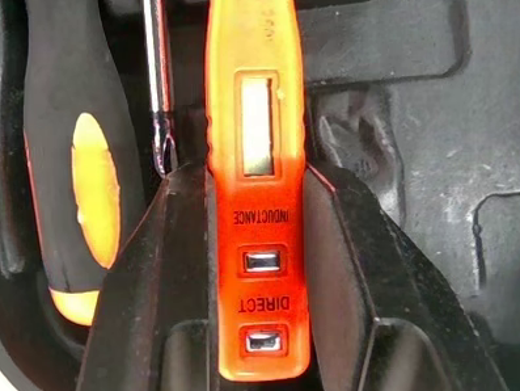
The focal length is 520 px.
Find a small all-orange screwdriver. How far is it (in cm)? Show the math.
Position in the image: (253, 55)
Edge pixels: (206, 108), (305, 105)
Size in the image = sqrt((305 - 206)^2 + (108 - 105)^2) = 99 px
True size ≈ 1.8 cm
Distance from the camera = focal length * true size / size in the image = 520 * 1.8 / 99 = 9.5 cm
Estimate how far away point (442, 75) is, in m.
0.11
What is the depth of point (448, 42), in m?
0.11
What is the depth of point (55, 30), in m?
0.10
